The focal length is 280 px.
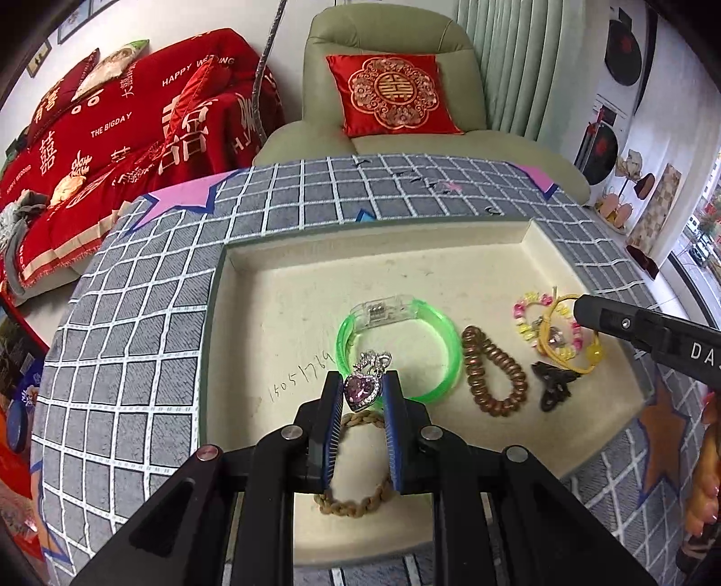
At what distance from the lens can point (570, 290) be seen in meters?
0.202

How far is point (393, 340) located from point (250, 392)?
9.8 cm

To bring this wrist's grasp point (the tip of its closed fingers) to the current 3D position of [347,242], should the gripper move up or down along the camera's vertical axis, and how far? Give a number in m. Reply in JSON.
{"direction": "up", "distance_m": 0.087}

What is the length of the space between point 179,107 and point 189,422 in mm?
1008

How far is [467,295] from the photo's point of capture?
0.691 ft

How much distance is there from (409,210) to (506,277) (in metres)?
0.126

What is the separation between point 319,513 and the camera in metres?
0.116

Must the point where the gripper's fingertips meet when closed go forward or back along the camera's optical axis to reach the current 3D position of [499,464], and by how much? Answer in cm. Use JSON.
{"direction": "back", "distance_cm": 7.0}

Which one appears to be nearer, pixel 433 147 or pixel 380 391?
pixel 380 391

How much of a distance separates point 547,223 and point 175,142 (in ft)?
2.875

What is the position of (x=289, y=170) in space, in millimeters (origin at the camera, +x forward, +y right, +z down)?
(349, -105, -195)

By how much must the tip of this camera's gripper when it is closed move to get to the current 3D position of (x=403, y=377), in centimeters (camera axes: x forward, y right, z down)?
(3.6, 2.4, 0.7)

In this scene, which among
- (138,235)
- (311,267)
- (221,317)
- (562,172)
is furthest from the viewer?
(562,172)

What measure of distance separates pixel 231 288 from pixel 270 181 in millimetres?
203

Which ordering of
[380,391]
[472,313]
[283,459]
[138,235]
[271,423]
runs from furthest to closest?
[138,235] > [472,313] > [271,423] > [380,391] > [283,459]

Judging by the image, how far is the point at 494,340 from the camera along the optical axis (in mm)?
185

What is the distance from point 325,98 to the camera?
31.15 inches

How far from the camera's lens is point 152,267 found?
22.7 cm

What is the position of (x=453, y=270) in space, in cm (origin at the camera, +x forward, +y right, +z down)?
(22.7, 7.6, -3.2)

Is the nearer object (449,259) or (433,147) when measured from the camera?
(449,259)

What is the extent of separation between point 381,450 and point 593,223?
44.9cm

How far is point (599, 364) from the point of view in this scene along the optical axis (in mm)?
171

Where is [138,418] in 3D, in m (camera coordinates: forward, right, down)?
(0.137, -0.159, 0.078)

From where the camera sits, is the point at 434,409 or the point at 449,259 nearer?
the point at 434,409

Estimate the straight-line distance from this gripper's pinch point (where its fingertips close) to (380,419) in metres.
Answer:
0.033

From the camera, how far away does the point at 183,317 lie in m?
0.191

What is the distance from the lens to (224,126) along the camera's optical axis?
559 mm
